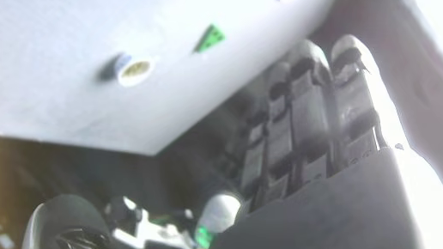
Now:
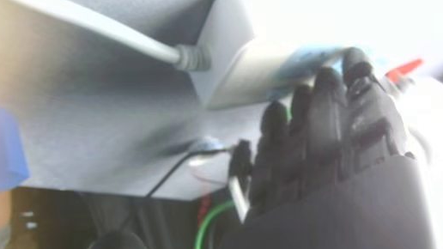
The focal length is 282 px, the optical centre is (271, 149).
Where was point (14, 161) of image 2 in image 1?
out of view
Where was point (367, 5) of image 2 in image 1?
out of view
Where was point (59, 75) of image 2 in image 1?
out of view
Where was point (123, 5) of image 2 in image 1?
out of view
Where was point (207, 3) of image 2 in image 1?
out of view
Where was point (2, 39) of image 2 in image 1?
out of view
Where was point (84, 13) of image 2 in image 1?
out of view
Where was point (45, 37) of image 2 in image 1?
out of view
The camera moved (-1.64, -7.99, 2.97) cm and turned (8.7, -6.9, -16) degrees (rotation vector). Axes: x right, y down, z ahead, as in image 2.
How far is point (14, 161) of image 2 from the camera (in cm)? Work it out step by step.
Match in image 1: out of view, so can't triangulate
Depth ≈ 13.4 cm
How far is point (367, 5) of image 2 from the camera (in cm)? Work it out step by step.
Match in image 1: out of view, so can't triangulate
Depth ≈ 19.4 cm
